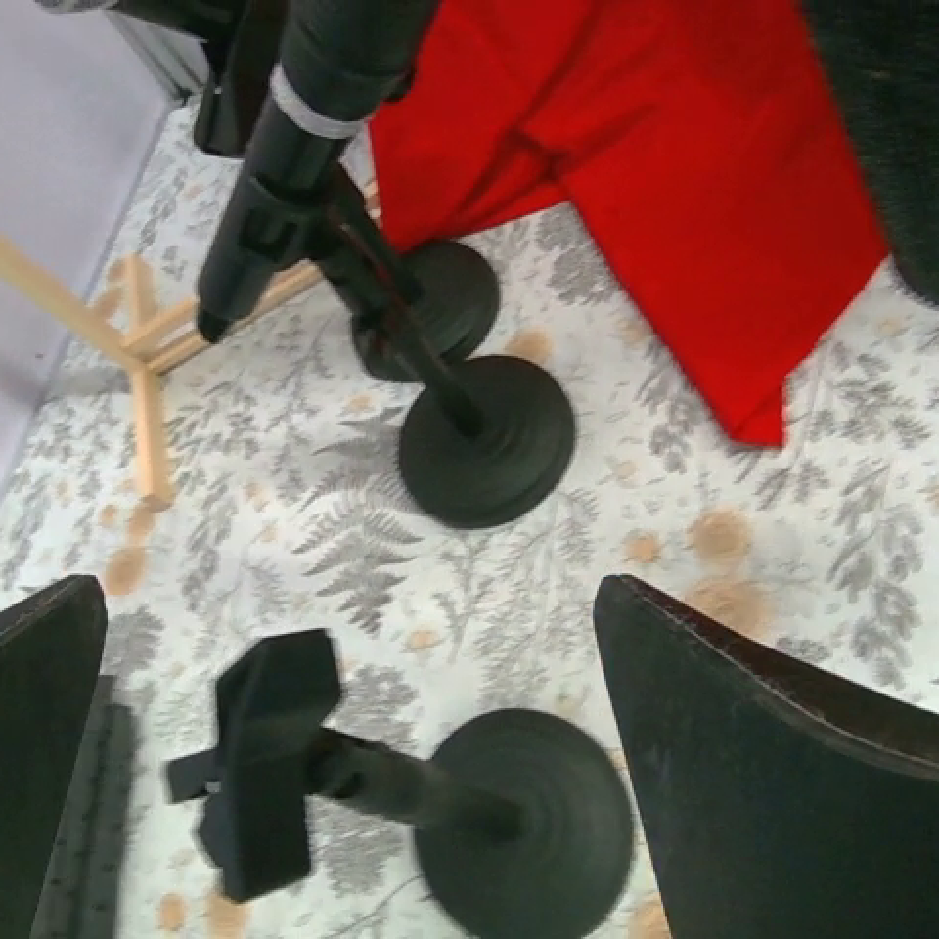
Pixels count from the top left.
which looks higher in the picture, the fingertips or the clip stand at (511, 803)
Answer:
The fingertips.
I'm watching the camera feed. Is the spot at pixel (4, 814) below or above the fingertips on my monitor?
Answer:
Below.
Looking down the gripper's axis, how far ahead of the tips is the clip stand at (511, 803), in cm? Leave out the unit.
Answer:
5.5
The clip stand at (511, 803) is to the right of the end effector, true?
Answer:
Yes.
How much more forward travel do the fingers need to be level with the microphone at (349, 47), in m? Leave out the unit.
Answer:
0.188
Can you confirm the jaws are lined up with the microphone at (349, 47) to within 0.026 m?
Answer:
Yes.
